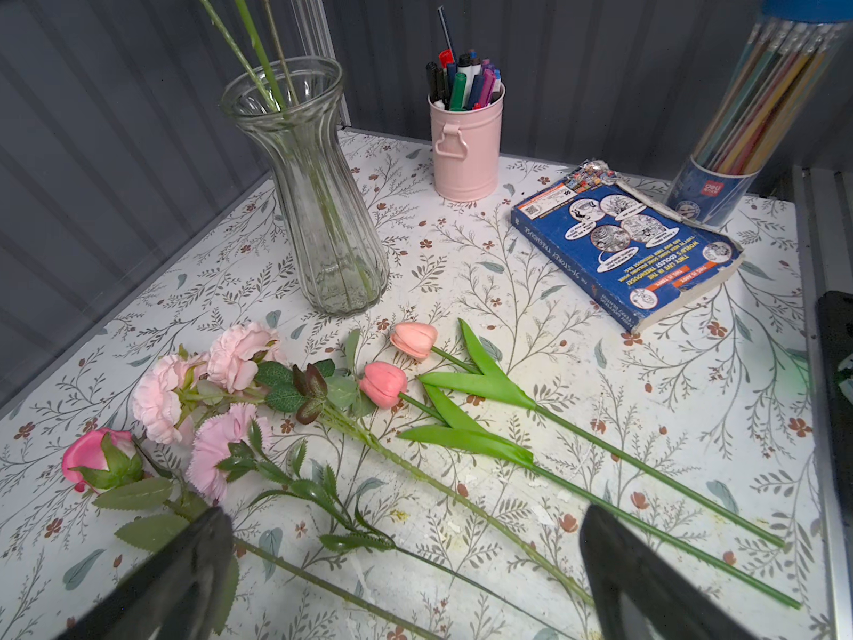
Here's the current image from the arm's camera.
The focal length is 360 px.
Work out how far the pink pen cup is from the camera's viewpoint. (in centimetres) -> around 42.6 cm
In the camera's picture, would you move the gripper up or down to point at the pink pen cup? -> up
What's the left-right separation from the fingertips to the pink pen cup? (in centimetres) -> 7.4 cm to the right
